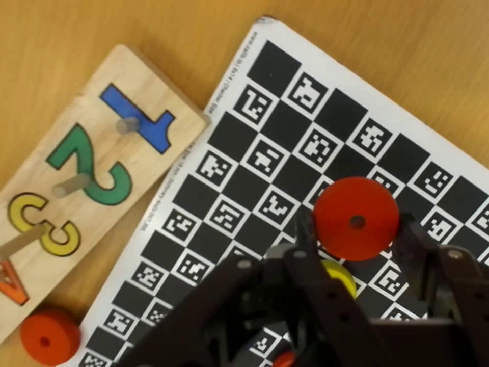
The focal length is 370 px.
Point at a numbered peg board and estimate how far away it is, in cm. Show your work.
Location: (42, 173)
Edge pixels: (15, 173), (96, 244)
Size in pixels = √((96 − 15)² + (244 − 173)²) = 108 px
Actual size ≈ 5.3 cm
Distance from the camera = focal length × actual size ÷ size in pixels = 370 × 5.3 ÷ 108 = 18.2 cm
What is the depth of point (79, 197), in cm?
19.4
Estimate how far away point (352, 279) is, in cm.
21.4
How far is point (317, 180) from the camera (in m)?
0.199
